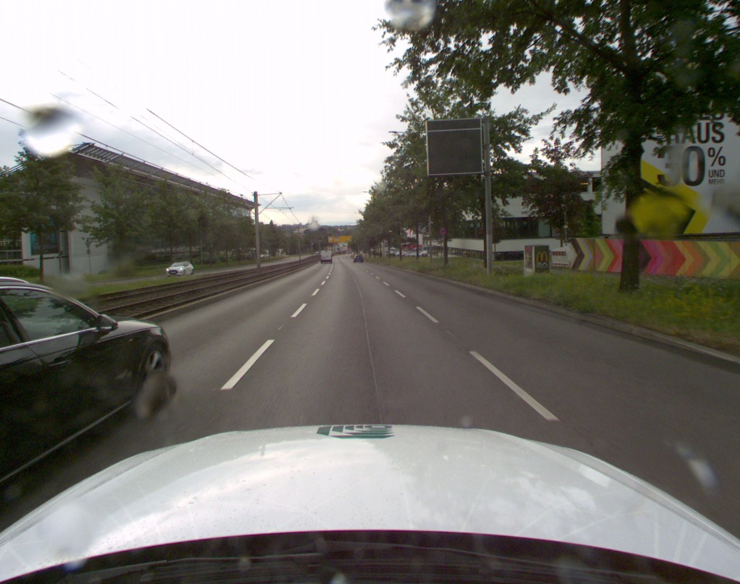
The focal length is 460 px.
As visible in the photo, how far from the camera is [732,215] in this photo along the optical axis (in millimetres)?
20600

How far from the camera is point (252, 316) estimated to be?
11120 millimetres

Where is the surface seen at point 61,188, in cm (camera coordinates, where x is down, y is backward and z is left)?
(-821, -3525, 2486)

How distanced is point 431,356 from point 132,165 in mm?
76650

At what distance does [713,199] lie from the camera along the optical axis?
20437 mm

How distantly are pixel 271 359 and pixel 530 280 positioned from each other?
11771 millimetres

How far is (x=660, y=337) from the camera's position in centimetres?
800

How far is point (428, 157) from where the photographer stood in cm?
2008

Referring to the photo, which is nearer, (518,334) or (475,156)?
(518,334)

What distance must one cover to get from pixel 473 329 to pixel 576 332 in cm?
185

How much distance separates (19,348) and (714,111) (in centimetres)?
1151

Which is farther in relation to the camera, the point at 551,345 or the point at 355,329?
the point at 355,329

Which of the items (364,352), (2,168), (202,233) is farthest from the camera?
(202,233)

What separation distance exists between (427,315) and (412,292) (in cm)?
653

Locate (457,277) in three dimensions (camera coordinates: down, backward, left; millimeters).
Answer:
(-764, -23524, -4339)

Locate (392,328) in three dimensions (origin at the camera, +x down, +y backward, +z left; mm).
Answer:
(707, -9324, -415)

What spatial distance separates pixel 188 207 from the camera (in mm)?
65251

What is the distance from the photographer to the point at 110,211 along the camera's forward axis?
45494 millimetres

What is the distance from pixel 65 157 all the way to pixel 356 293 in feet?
103

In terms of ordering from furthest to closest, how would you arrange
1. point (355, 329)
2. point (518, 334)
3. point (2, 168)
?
point (2, 168), point (355, 329), point (518, 334)

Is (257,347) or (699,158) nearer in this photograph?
(257,347)

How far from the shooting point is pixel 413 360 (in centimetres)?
671

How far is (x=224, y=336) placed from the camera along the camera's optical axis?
8.57m
